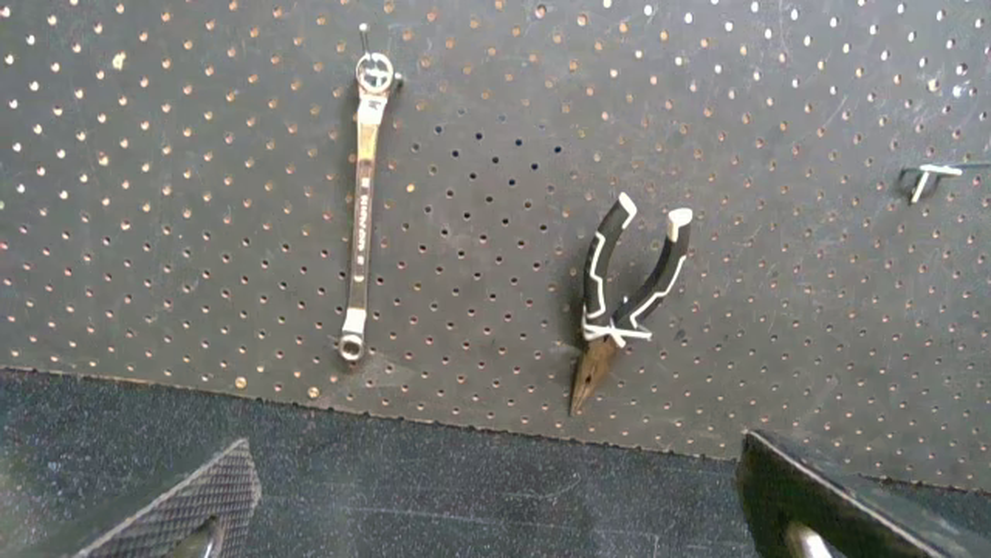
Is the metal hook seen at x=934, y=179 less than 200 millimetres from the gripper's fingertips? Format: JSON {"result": false}
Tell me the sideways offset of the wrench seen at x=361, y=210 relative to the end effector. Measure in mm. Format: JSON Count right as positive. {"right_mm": -92}
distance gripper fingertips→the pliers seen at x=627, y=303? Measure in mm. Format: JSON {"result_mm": 254}
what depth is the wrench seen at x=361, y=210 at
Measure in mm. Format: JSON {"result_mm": 315}
